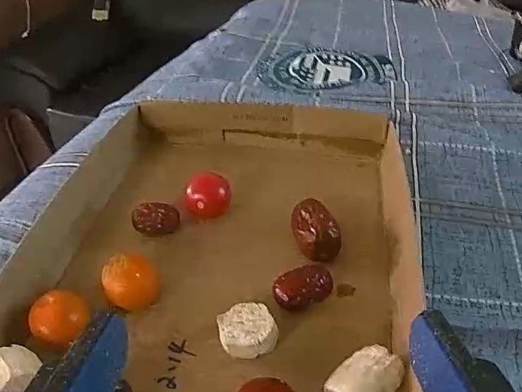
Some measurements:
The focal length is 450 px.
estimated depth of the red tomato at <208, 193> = 27.1 cm
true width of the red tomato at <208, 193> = 2.9 cm
